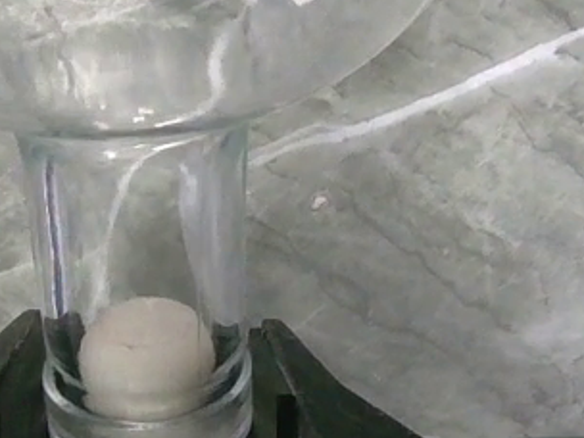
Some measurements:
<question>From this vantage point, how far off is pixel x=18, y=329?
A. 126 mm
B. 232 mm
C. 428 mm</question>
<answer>A</answer>
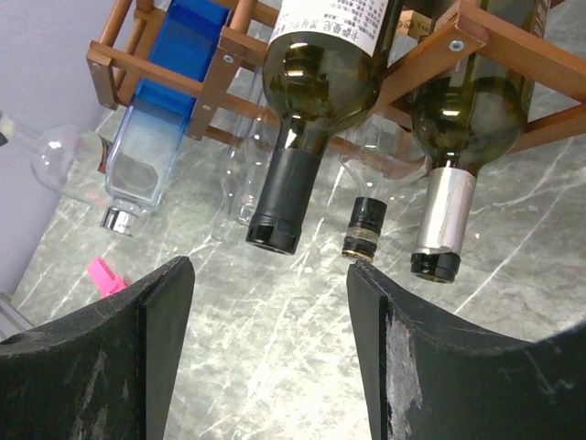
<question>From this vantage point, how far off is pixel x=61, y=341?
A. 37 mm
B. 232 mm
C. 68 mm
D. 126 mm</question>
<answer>C</answer>
